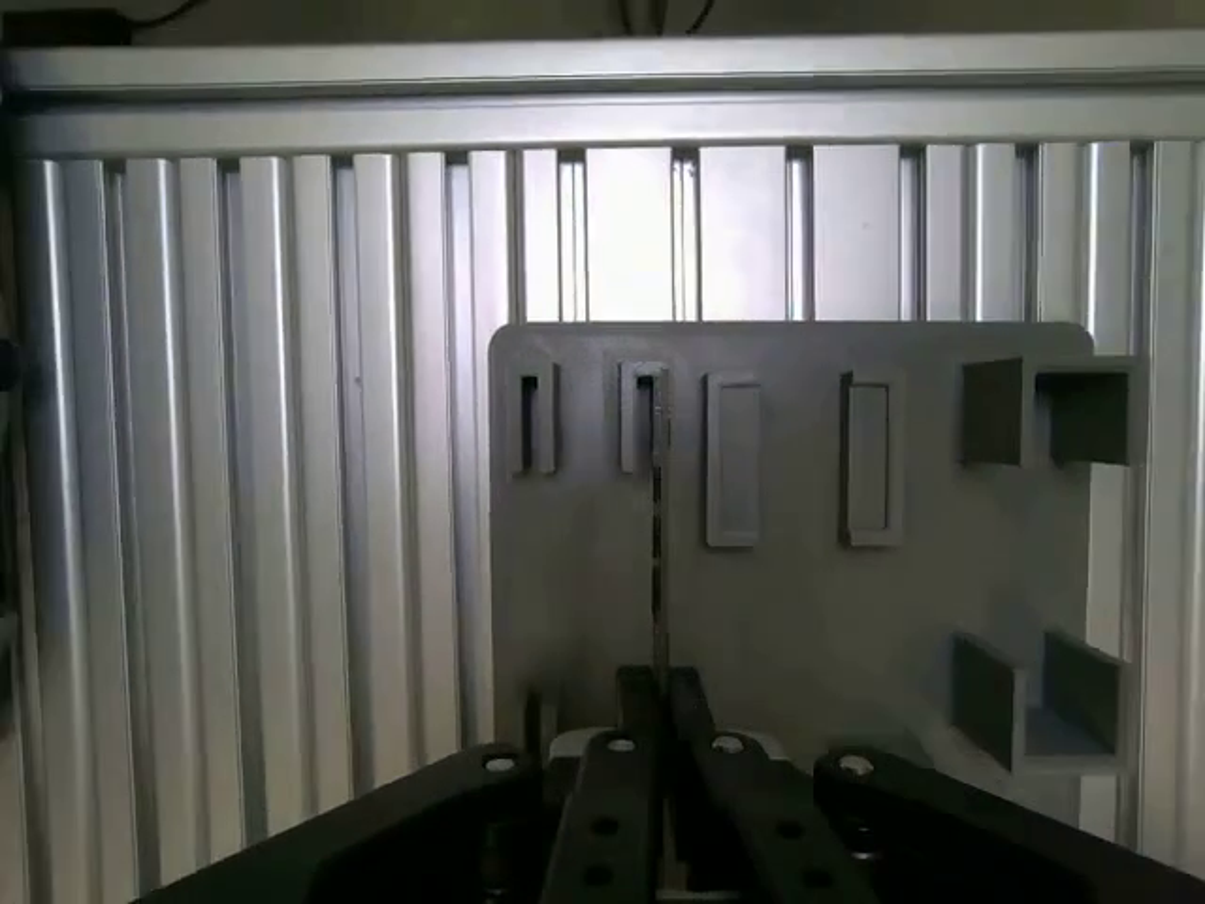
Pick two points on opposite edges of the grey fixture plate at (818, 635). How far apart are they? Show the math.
Real size ≈ 20.6 cm
Edge pixels: (493, 563), (1084, 570)
Size in pixels = sqrt((1084 - 493)^2 + (570 - 563)^2) = 591 px
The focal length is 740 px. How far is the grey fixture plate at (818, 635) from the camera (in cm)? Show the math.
Depth = focal length * real size / size in pixels = 740 * 20.6 / 591 = 25.8 cm
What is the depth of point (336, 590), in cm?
26.3
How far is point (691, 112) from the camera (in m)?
0.256
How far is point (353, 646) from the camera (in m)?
0.265
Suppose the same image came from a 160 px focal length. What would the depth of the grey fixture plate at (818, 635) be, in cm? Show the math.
Depth = focal length * real size / size in pixels = 160 * 20.6 / 591 = 5.6 cm
